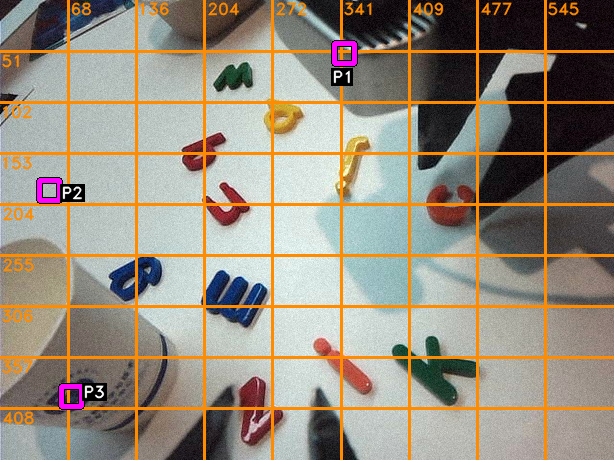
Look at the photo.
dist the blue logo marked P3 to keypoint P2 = 23.7 centimeters
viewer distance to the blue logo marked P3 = 16.5 centimeters
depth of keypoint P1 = 11.5 centimeters
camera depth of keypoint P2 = 34.7 centimeters
